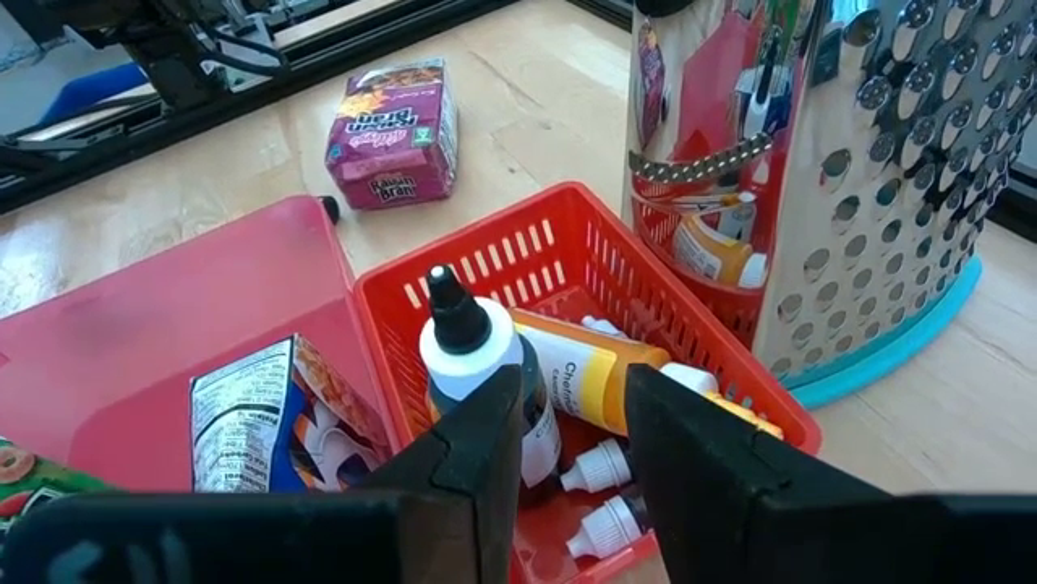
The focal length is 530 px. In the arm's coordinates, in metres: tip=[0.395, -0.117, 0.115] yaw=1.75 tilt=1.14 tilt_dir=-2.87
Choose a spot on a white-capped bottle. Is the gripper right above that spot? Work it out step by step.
White-capped bottle: at (470, 357)
Spot straight below the gripper: (607, 539)
Offset right in the picture ≈ -0.026 m
Offset up in the picture ≈ 0.020 m
Picture right, in the arm's axes = (cos(yaw), sin(yaw)) = (cos(1.75), sin(1.75)) = (-0.178, 0.984)
Picture up, in the arm's axes = (-sin(yaw), cos(yaw)) = (-0.984, -0.178)
Move = offset right × picture right + offset up × picture up = -0.026 × (-0.178, 0.984) + 0.020 × (-0.984, -0.178) = (-0.015, -0.029) m
New position = tip + move = (0.395, -0.117) + (-0.015, -0.029) = (0.380, -0.146) m
Distance to move = √((-0.015)² + (-0.029)²) = 0.033 m
Lined up (within 0.02 m)? 0.033 ≥ 0.02, so no
